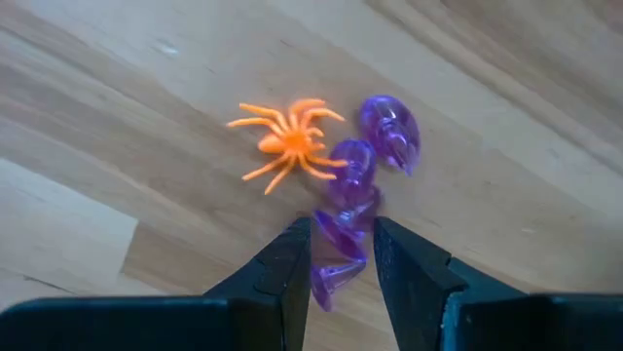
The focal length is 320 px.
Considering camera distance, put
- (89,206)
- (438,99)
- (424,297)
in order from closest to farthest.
(424,297)
(438,99)
(89,206)

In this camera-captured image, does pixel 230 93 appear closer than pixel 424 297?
No

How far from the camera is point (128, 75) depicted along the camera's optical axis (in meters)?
0.09

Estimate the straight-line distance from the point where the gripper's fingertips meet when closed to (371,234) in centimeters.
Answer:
0.9

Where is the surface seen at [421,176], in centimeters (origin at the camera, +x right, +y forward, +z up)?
(3.3, 10.0, 0.0)

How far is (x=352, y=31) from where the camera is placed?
0.269 feet

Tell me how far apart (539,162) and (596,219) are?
1.23 inches

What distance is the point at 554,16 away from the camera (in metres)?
0.08

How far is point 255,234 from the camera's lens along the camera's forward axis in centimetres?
11.6

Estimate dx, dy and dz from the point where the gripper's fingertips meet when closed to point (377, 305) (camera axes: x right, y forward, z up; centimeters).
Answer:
(1.4, 1.9, -3.4)

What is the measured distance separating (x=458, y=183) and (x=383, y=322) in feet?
0.23

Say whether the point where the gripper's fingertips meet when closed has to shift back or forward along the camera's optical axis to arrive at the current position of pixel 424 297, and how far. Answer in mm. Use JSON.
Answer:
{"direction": "back", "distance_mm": 41}

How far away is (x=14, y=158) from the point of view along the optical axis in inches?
4.24

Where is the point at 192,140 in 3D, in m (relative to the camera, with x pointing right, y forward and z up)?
(-0.040, 0.100, 0.011)

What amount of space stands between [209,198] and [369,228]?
56mm

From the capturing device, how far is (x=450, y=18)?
0.259 feet

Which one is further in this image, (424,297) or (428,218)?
(428,218)

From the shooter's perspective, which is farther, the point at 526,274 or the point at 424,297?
the point at 526,274

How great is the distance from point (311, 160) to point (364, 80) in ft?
0.09

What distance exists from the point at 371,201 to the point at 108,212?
0.10 m

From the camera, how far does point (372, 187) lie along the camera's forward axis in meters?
0.10

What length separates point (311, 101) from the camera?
0.09 m

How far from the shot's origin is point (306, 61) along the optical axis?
0.283 ft

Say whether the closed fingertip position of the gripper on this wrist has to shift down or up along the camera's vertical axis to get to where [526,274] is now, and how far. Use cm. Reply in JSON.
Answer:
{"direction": "down", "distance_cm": 1.8}

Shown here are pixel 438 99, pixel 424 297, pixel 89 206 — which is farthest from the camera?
pixel 89 206

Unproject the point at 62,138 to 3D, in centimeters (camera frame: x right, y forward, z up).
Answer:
(-8.4, 10.3, 1.2)

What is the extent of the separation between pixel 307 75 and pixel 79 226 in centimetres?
10.5
